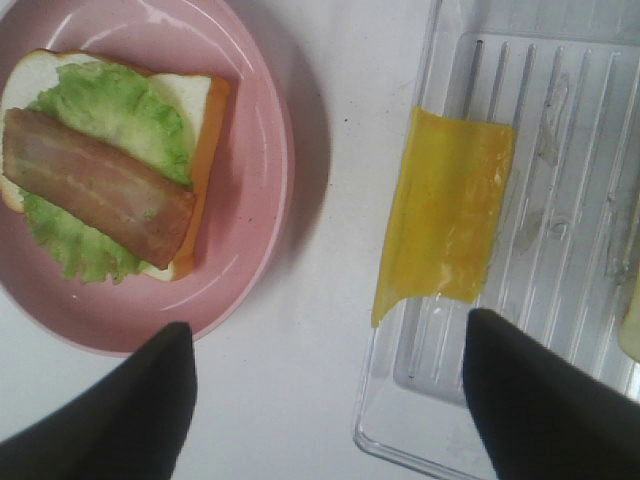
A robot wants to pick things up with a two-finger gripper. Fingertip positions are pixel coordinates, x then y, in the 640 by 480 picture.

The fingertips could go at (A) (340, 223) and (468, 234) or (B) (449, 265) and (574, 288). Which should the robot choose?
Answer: A

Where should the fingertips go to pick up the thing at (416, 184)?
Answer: [[373, 178], [527, 217]]

